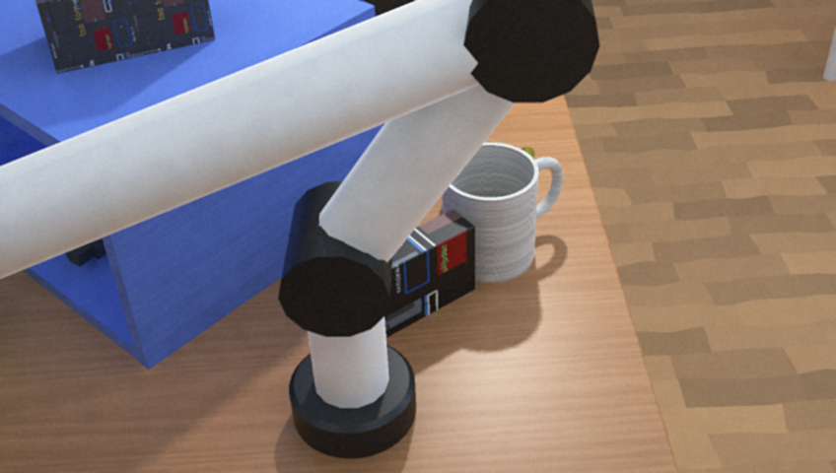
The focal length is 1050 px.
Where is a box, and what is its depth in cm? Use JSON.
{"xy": [431, 270], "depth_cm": 80.9}
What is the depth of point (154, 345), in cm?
79.4
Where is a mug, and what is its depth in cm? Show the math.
Pixel: (506, 215)
Opposite edges: (475, 258), (519, 148)
Size in the image = √((519 - 475)² + (258 - 148)²) = 118 px
Physical size ≈ 9.8 cm
Depth = focal length · physical size / size in the image = 1050 · 9.8 / 118 = 87.2 cm
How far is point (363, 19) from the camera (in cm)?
82.0
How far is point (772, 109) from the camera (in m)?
2.237
